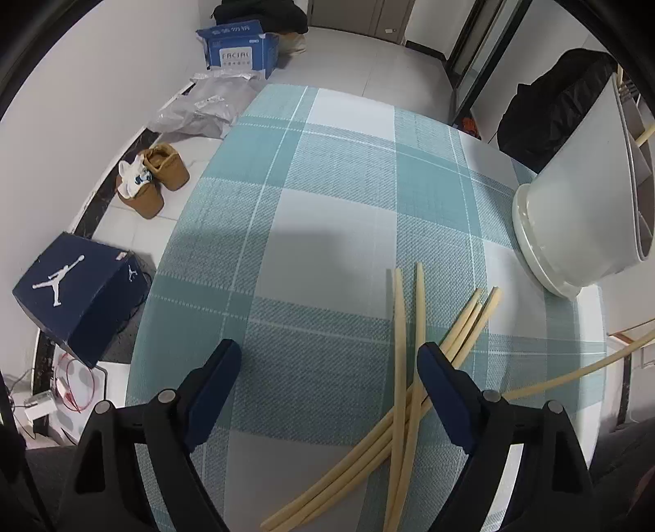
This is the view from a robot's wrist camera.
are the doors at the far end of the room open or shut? the grey doors at the back look shut.
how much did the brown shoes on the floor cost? can't tell from the photo
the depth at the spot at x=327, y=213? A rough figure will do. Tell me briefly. 148 millimetres.
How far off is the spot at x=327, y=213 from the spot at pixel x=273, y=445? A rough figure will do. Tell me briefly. Best guess: 132 millimetres.
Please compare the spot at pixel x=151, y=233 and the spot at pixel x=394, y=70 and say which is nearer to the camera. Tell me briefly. the spot at pixel x=151, y=233
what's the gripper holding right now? nothing, its jaws look empty
